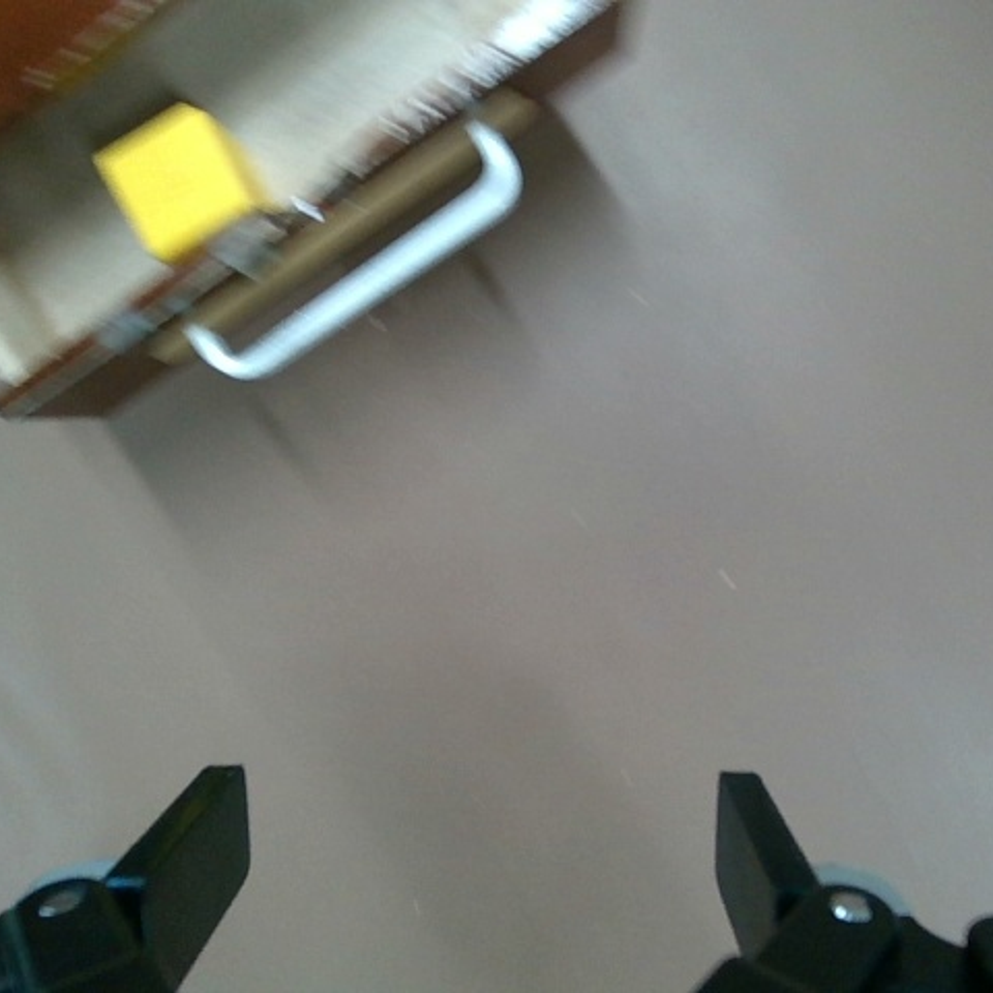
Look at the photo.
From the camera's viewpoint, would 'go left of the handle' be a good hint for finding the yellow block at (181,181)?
Yes.
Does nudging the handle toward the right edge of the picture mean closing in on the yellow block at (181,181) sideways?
No.
